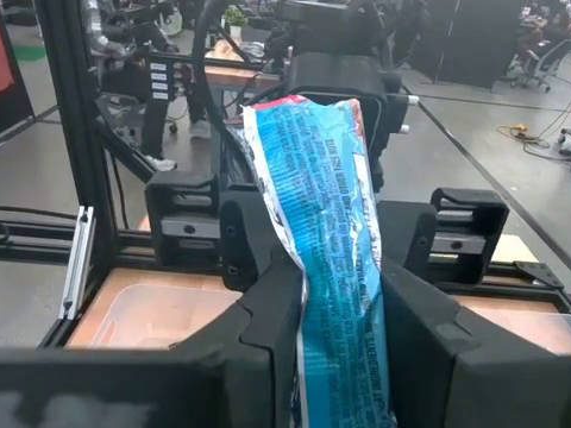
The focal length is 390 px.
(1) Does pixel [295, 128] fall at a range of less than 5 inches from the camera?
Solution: yes
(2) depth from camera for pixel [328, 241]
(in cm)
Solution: 9.4 centimetres.
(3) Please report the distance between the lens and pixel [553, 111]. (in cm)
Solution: Depth: 444.5 centimetres.
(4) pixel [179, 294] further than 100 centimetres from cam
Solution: no
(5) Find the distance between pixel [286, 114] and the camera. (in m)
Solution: The camera is 0.102 metres from pixel [286, 114].
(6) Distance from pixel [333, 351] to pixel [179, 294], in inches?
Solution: It's about 19.6 inches.
